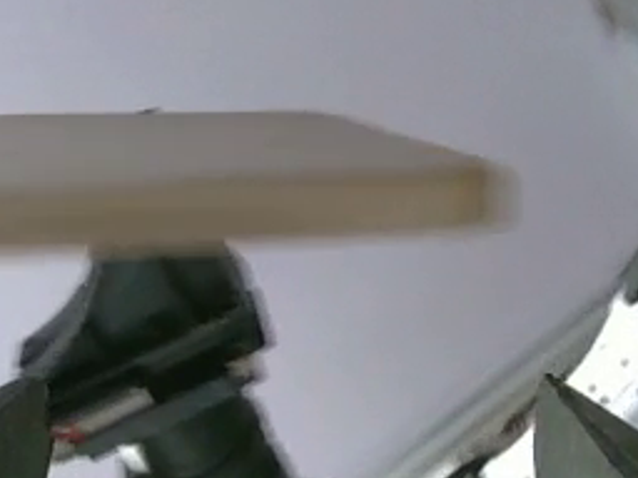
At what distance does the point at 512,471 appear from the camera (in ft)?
2.142

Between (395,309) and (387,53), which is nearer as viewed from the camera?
(387,53)

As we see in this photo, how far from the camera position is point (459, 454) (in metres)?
0.933

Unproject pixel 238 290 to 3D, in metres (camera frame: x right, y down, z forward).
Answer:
(-0.031, 0.020, 0.382)

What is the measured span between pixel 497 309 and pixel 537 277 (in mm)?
47

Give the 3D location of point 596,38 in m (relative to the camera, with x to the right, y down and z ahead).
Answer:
(0.225, -0.162, 0.796)

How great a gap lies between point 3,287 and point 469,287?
1.312 feet

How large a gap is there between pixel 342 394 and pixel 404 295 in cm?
11.3

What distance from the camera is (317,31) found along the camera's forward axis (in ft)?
2.383

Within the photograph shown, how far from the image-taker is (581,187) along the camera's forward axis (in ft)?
2.839

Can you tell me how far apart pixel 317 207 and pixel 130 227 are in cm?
4.0

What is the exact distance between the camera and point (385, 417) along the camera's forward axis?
92.6cm

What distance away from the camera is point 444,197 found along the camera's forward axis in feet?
0.707

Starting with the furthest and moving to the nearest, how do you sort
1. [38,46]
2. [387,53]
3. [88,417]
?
[387,53], [38,46], [88,417]

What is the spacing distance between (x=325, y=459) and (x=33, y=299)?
1.074 feet

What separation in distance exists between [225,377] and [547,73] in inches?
20.12

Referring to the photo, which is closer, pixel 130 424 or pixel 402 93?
pixel 130 424

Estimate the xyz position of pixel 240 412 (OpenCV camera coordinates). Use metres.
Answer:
(-0.033, 0.072, 0.406)

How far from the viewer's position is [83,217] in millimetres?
204

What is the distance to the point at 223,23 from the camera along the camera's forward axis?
703mm

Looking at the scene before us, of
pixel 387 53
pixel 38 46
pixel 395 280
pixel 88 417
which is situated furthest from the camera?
pixel 395 280

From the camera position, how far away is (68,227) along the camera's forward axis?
0.204 metres

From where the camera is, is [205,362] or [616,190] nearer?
[205,362]
